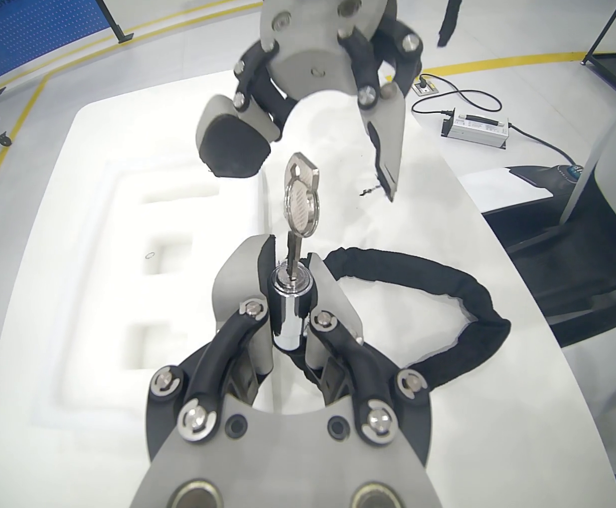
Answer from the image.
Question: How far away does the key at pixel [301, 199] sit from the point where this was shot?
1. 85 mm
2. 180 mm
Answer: 1

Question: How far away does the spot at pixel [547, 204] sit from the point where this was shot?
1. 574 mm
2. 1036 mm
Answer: 1

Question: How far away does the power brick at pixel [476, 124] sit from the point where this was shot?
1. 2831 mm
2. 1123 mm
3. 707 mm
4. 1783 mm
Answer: 2

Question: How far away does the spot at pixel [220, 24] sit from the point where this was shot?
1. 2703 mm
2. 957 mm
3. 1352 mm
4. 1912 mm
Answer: 4

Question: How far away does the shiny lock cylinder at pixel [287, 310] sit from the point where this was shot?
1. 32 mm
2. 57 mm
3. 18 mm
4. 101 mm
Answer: 4

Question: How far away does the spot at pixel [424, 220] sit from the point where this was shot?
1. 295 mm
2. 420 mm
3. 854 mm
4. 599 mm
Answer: 1

